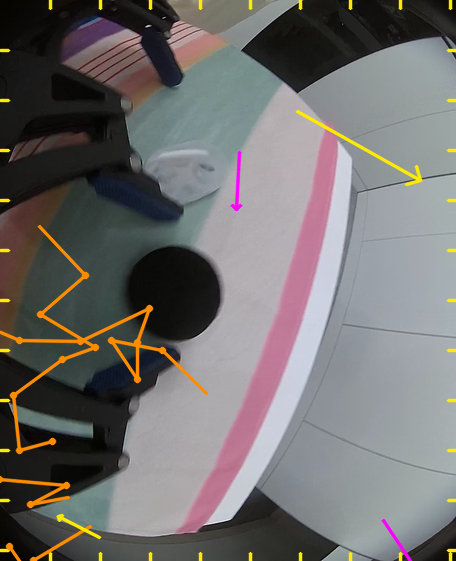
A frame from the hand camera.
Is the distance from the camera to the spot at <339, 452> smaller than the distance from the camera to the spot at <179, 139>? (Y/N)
N.
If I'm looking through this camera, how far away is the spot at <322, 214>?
Somewhere near 7.5 inches.
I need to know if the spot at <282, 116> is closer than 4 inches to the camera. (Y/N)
N.
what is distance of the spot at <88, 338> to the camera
About 3.6 inches from the camera.
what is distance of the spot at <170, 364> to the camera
Estimated at 3.9 inches.
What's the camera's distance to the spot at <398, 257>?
Approximately 30.9 inches.
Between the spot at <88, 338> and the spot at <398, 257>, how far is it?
Somewhere around 43.0 inches.
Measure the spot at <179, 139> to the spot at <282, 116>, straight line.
About 4.8 inches apart.
